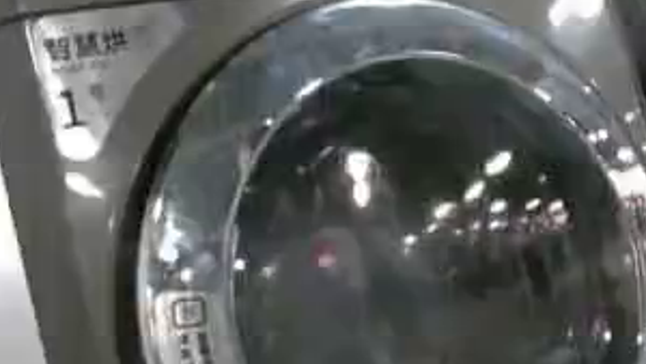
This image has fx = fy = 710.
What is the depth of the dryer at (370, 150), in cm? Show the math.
Actual size ≈ 65.6 cm
Opposite edges: (20, 238), (632, 86)
Size in the image = sqrt((632 - 20)^2 + (238 - 86)^2) = 631 px
Distance from the camera = focal length * actual size / size in the image = 710 * 65.6 / 631 = 73.8 cm
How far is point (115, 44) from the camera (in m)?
0.61
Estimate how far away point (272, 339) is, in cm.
65.2
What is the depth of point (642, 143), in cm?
81.9
